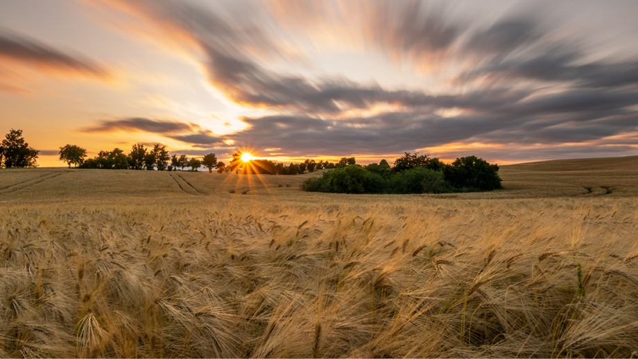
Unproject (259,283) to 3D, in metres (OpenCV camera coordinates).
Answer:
(-0.60, 1.06, 2.77)

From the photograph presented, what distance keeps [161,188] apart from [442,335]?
50846 millimetres

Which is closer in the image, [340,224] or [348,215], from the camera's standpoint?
[340,224]

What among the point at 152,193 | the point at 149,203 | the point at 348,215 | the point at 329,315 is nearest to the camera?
the point at 329,315

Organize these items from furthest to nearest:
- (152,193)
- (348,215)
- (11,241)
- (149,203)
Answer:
(152,193) > (149,203) > (348,215) > (11,241)

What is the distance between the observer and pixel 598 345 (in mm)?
1743

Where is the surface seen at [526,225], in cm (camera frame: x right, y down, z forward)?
(406, 91, 534)

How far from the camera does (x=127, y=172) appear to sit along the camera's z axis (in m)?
63.7

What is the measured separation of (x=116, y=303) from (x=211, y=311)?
3.90 feet

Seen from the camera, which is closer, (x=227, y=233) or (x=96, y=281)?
(x=96, y=281)

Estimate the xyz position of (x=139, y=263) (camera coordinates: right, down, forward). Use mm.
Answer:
(-1968, 914, 2977)

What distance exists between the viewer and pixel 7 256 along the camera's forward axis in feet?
10.9

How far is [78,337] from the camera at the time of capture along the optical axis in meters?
1.79

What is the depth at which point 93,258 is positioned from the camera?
3.20 metres

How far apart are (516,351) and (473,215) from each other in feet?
21.5

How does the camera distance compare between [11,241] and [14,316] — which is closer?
[14,316]

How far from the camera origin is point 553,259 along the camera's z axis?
9.54 feet

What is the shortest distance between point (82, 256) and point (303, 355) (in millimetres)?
3189

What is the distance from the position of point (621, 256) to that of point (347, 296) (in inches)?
114

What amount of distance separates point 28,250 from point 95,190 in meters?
46.8

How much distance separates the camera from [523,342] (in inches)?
73.4

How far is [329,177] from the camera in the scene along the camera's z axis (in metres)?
61.0

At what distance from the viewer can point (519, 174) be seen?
7538 centimetres
